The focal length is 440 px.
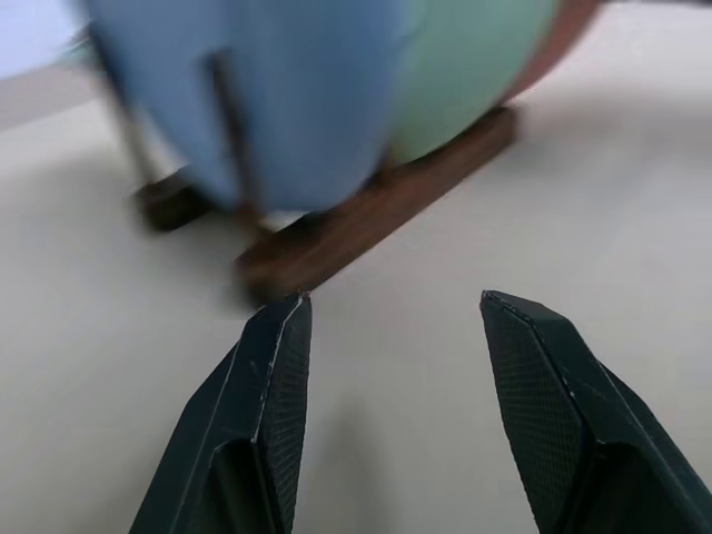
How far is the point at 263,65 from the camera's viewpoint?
123 millimetres

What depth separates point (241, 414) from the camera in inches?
2.46

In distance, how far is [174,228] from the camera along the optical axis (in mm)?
234

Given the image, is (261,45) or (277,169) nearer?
(261,45)

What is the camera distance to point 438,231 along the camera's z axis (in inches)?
8.49

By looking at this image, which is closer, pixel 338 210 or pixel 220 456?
pixel 220 456

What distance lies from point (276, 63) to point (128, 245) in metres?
0.149

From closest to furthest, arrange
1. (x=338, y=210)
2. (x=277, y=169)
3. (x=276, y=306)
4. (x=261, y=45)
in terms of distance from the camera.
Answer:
(x=276, y=306), (x=261, y=45), (x=277, y=169), (x=338, y=210)

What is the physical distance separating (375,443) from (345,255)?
0.091m

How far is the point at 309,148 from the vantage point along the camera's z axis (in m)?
0.143

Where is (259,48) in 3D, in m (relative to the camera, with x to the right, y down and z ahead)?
(-0.027, -0.061, 0.120)

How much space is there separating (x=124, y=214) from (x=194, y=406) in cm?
22.0

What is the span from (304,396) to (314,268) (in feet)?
0.318

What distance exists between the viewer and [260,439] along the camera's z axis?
0.199 feet

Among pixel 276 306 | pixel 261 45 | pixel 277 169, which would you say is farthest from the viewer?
pixel 277 169

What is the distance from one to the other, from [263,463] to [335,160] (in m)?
0.107

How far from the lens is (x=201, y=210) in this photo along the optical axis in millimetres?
242

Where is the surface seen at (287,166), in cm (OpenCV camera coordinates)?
(-2.3, -3.5, 15.0)

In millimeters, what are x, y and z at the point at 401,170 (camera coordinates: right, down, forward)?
(23, -50, 224)

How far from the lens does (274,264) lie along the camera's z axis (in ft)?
0.573

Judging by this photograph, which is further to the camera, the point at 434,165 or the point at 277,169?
the point at 434,165

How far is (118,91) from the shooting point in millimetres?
199

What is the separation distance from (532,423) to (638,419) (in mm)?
18
